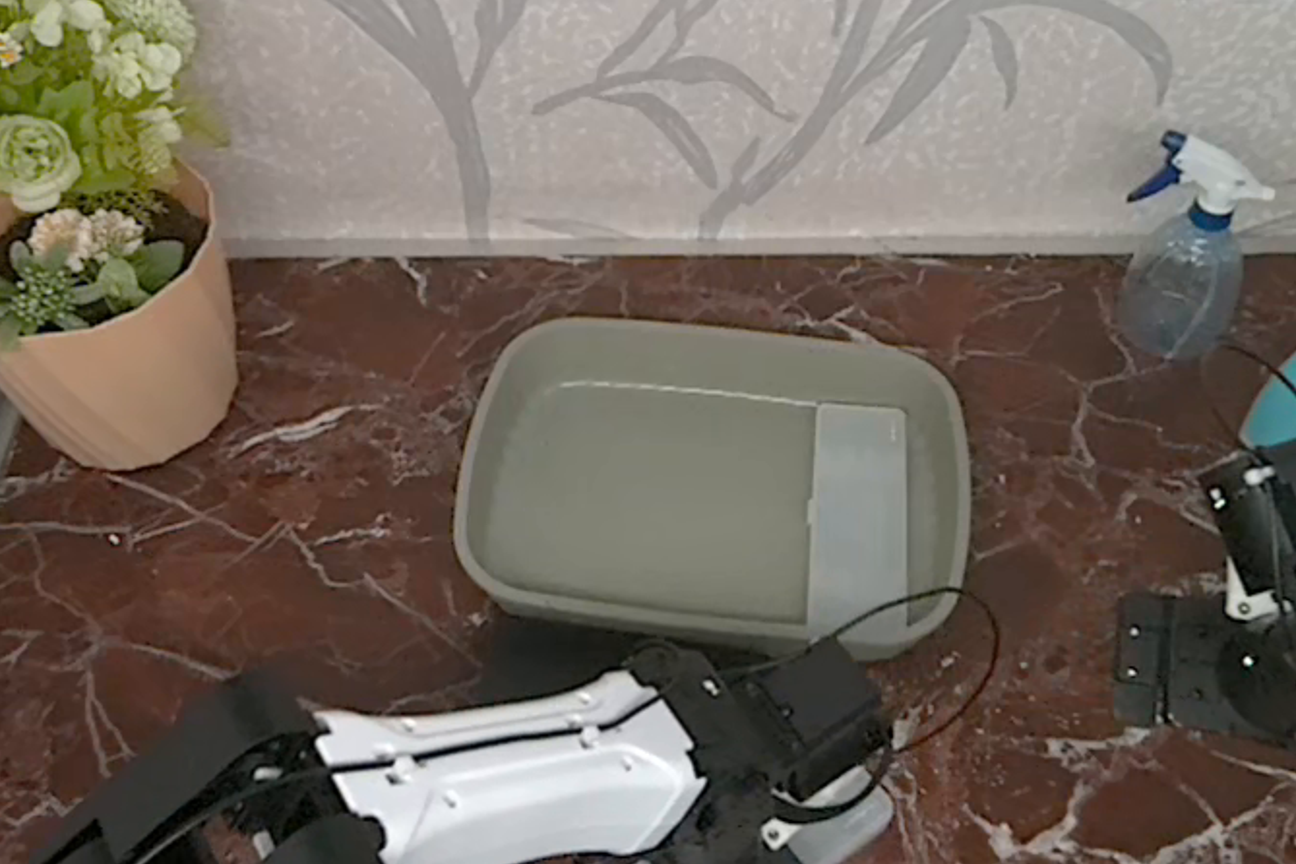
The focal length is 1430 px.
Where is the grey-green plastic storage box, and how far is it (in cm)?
(648, 477), 111.4 cm
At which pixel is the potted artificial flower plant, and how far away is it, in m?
(90, 270), 0.958 m
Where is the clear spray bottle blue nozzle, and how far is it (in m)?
(1182, 287), 1.167 m
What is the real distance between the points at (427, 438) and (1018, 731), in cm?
48.8
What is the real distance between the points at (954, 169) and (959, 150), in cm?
1.8
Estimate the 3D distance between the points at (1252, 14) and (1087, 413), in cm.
33.5
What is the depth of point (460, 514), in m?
0.992
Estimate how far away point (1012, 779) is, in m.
0.935
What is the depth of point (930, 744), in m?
0.947
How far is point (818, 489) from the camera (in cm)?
105.2
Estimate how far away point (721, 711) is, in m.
0.644
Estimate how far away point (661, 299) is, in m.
1.204
